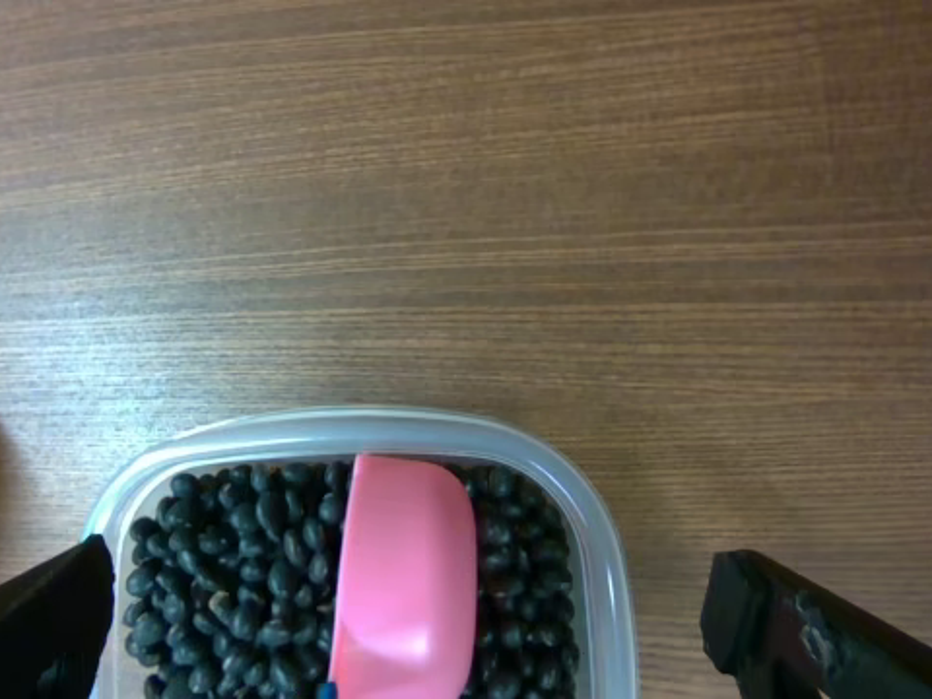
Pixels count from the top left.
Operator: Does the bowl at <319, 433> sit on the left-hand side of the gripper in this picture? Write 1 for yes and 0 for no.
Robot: 1
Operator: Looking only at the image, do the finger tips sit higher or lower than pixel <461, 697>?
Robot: higher
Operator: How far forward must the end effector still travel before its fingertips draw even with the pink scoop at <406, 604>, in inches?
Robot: roughly 1.6 inches
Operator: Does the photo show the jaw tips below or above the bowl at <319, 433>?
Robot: below
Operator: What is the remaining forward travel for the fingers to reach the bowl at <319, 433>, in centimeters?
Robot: roughly 8.2 centimeters
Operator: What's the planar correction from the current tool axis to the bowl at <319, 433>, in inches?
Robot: left: 1.1 inches and down: 1.0 inches
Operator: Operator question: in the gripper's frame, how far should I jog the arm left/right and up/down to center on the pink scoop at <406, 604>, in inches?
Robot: left: 0.1 inches and down: 2.0 inches
